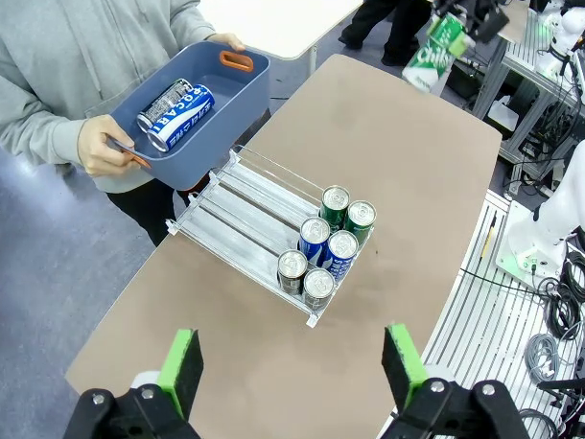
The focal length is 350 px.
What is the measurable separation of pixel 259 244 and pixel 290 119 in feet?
1.207

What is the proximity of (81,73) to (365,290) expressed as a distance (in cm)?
69.6

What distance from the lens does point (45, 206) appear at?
1.784 meters

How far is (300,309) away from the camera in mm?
667

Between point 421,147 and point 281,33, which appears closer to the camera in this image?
point 421,147

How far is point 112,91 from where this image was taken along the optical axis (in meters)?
0.564

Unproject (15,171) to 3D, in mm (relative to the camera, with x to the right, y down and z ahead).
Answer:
(-2008, -362, 1917)

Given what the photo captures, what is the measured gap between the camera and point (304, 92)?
94.5cm

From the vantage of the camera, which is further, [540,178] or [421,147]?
[540,178]

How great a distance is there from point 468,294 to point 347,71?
74.3cm

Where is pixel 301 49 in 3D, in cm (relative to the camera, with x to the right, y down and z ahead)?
(3.0, -56.4, 105.2)

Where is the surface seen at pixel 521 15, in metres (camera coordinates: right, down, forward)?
(1.250, -1.126, 1.353)

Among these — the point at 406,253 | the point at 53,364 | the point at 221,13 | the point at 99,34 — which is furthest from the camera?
the point at 53,364

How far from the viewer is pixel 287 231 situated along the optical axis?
29.10 inches

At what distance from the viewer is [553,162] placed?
1.664 m

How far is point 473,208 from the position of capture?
781 mm

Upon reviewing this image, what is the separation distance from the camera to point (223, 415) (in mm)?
572

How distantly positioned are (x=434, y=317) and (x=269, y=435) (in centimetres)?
40.7

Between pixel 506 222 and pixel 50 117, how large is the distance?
117.5 centimetres

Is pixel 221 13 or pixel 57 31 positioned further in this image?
pixel 221 13

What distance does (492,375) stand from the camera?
0.715m

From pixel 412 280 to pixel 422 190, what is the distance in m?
0.234

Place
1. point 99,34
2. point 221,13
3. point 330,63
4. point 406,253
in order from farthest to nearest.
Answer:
point 221,13, point 330,63, point 406,253, point 99,34
